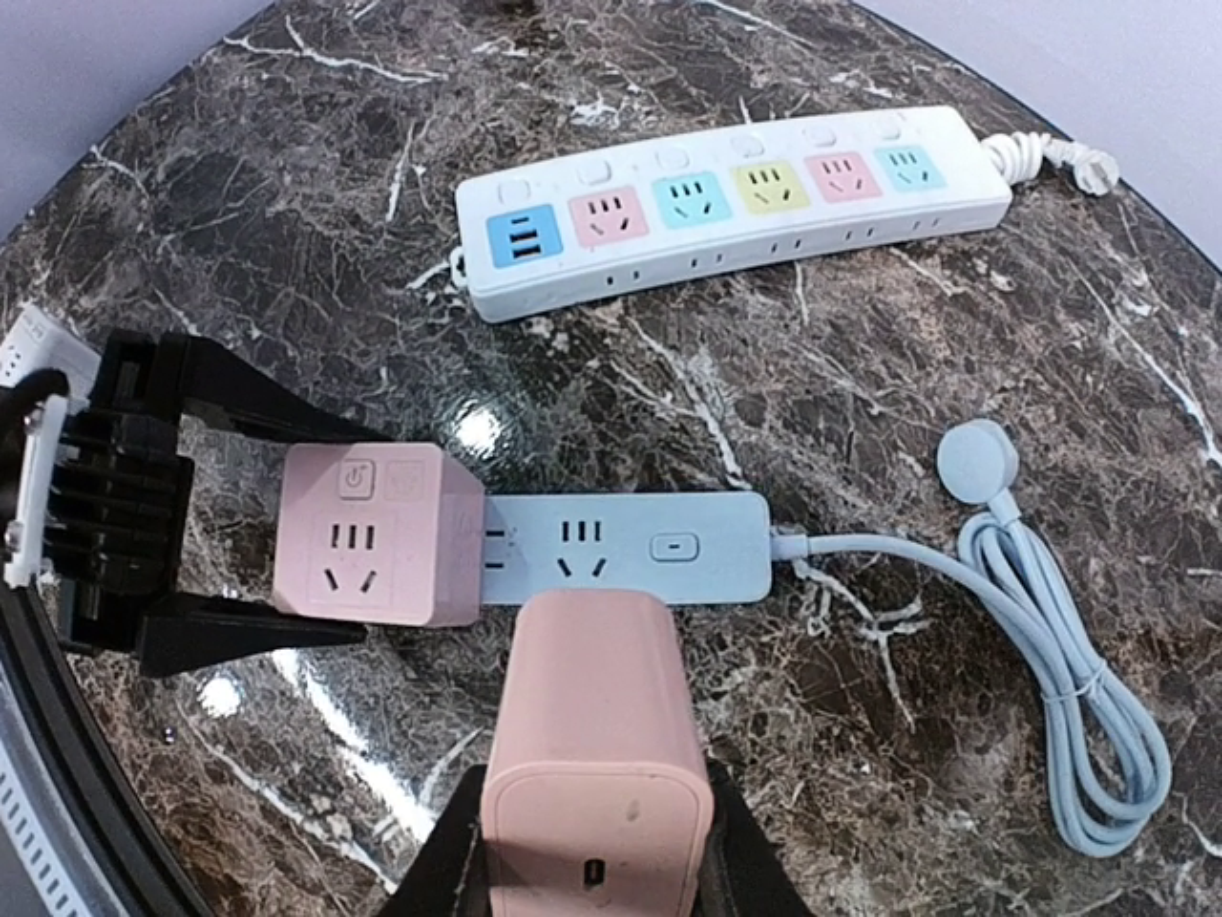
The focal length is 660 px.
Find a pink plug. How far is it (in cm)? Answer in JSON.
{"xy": [379, 535], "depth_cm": 20.3}
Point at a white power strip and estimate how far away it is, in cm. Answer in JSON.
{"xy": [613, 220], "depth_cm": 30.2}
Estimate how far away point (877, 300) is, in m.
0.310
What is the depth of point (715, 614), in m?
0.269
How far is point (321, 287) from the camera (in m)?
0.344
